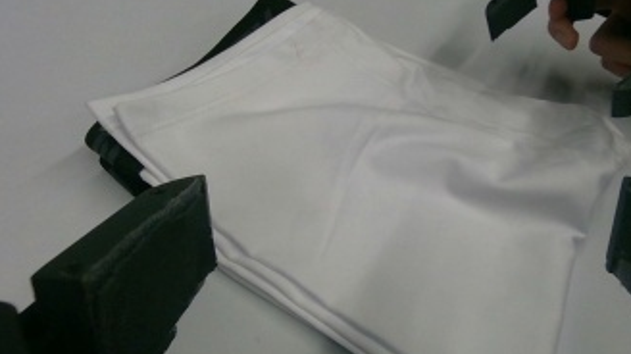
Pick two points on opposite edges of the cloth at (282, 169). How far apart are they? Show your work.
True size: about 24.0 cm
Edges: (98, 101), (568, 276)
Size in the image = sqrt((568 - 98)^2 + (276 - 101)^2) = 502 px
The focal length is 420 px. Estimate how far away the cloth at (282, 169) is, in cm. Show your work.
Depth = focal length * true size / size in the image = 420 * 24.0 / 502 = 20.1 cm
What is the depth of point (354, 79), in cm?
25.3
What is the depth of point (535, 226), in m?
0.230
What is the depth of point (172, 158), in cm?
19.4
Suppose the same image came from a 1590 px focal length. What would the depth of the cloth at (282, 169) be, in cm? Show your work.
Depth = focal length * true size / size in the image = 1590 * 24.0 / 502 = 76.0 cm
